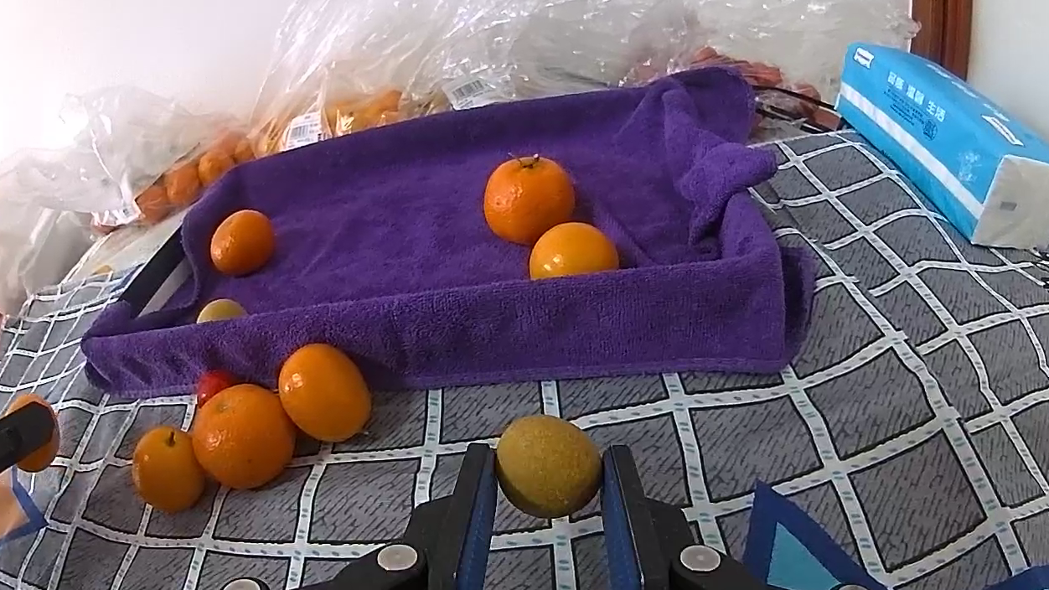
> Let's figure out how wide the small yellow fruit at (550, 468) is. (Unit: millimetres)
approximately 23 mm
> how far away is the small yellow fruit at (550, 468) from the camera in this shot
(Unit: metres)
approximately 0.108 m
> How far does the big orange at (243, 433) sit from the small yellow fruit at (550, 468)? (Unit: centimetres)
approximately 11.1 cm
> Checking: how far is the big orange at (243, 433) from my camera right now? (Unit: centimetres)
approximately 14.9 cm
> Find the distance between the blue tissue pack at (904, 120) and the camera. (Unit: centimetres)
approximately 22.5 cm
